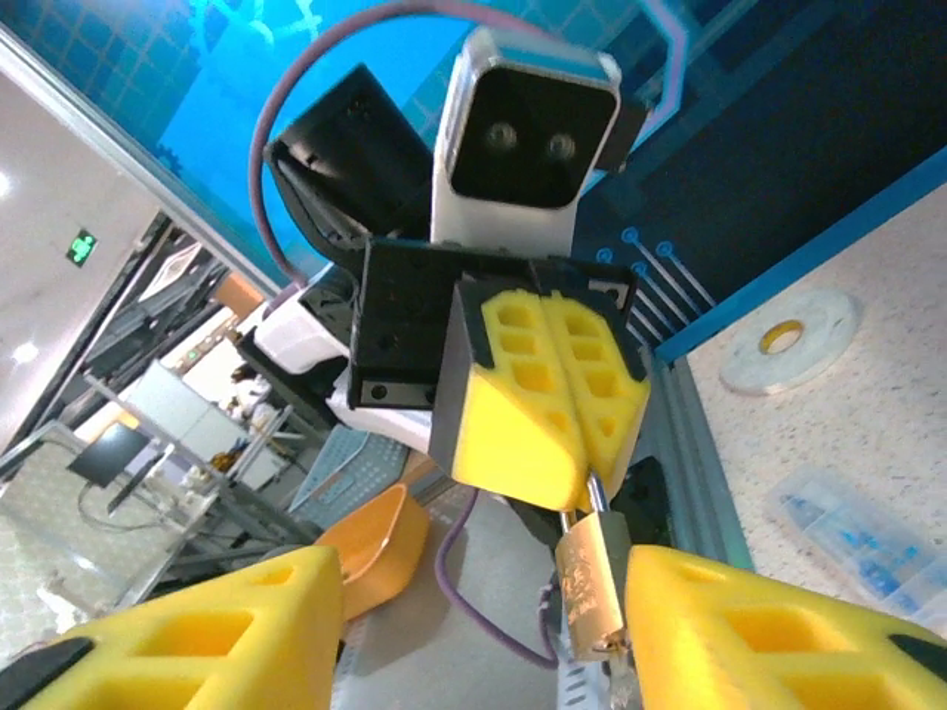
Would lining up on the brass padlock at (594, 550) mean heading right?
Yes.
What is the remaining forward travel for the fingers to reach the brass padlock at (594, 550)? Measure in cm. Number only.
2.2
